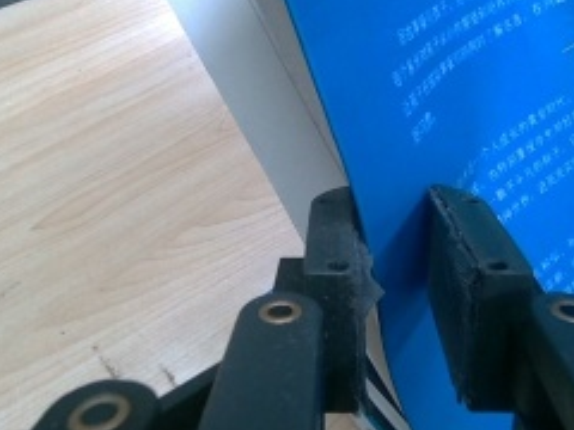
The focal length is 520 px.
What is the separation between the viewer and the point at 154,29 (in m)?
0.40

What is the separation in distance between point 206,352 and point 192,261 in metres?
0.05

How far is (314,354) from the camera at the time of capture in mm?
64

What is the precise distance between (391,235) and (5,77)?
1.154 feet

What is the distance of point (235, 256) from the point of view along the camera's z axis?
30.8 cm

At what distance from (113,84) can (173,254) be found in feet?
0.46

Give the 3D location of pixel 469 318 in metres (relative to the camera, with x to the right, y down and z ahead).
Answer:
(0.027, 0.015, 0.074)

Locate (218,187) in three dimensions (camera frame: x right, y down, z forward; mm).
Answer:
(-42, -18, 333)

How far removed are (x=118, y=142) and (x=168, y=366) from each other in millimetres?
151

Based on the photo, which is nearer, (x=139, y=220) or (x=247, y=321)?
(x=247, y=321)

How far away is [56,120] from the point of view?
350 millimetres

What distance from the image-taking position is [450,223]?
88mm

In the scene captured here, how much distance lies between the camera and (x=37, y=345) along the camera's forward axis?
0.28m

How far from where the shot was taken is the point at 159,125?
1.163 feet

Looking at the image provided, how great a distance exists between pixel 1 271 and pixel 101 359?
7.7 centimetres

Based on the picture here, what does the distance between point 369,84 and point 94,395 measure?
6.4 centimetres

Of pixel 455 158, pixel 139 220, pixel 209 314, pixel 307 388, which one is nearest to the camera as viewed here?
pixel 307 388

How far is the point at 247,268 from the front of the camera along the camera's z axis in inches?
11.99

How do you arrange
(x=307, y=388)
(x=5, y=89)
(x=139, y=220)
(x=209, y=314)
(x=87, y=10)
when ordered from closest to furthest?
(x=307, y=388) < (x=209, y=314) < (x=139, y=220) < (x=5, y=89) < (x=87, y=10)

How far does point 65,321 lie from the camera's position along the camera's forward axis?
283 millimetres

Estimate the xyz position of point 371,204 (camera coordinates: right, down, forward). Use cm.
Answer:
(1.6, -0.2, 9.5)
